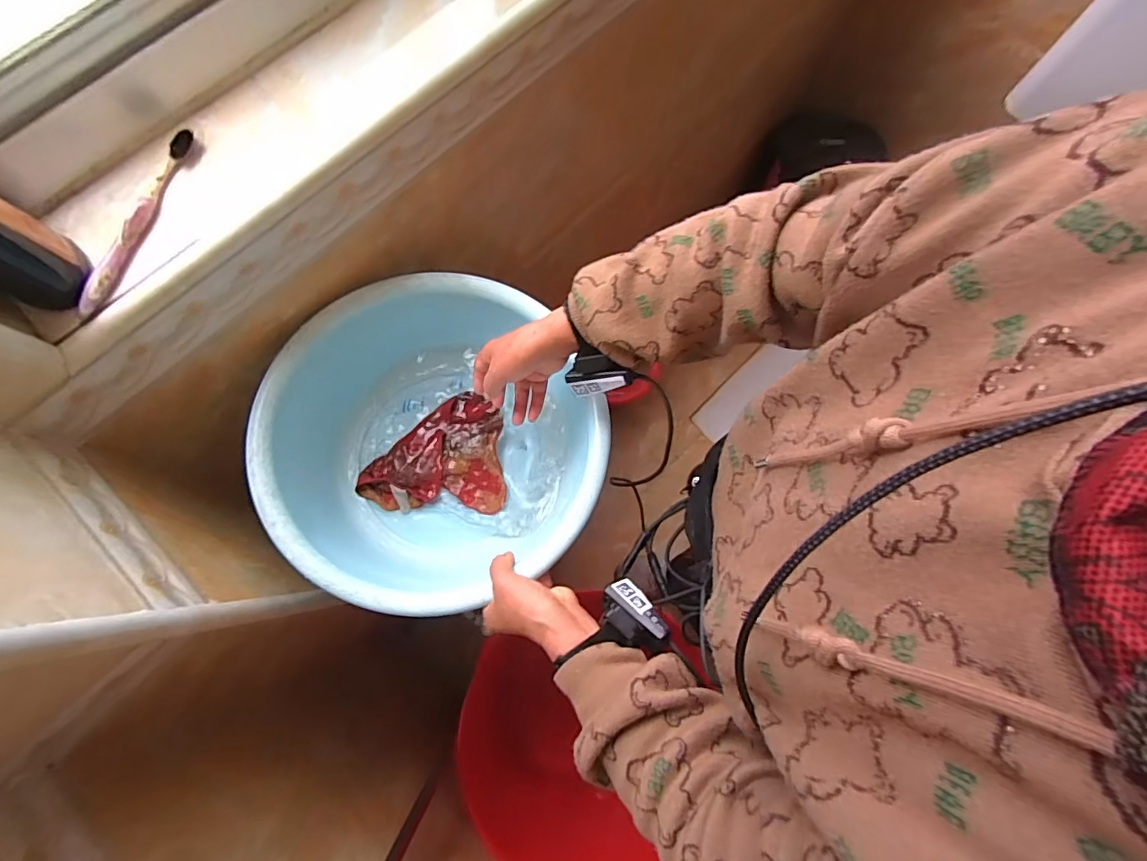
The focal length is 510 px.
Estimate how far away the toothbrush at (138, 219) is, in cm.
43.9
